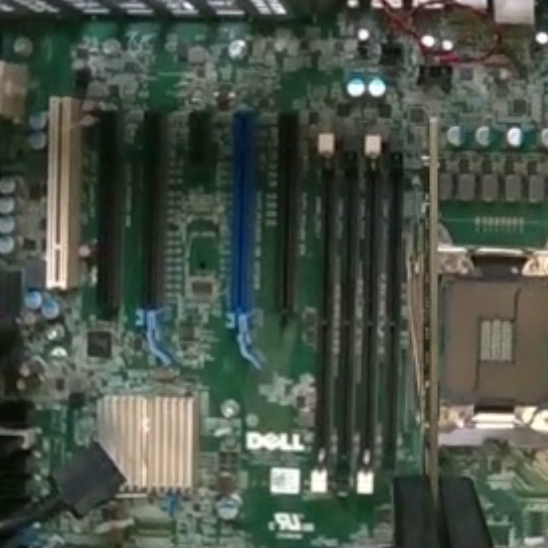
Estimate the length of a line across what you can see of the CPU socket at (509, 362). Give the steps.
Real size: about 8.7 cm
Edges: (509, 249), (509, 440)
Size in pixels = 440 - 249 = 191 px
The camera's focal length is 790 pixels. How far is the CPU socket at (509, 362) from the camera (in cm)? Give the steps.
Depth = focal length * real size / size in pixels = 790 * 8.7 / 191 = 36.0 cm
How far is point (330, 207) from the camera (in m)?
0.366
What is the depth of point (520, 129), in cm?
36.4
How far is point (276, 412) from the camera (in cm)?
36.8
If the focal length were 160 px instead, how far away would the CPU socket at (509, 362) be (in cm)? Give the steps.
Depth = focal length * real size / size in pixels = 160 * 8.7 / 191 = 7.3 cm
